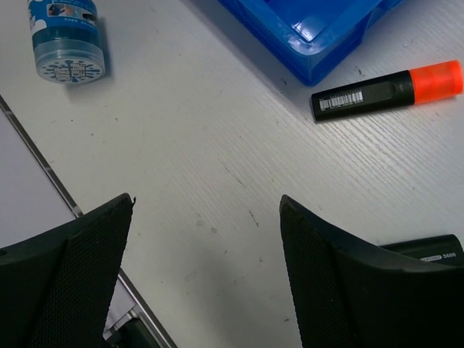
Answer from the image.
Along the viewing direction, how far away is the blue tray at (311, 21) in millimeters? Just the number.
259
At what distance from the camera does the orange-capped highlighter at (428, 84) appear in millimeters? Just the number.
220
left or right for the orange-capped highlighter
right
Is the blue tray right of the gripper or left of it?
right
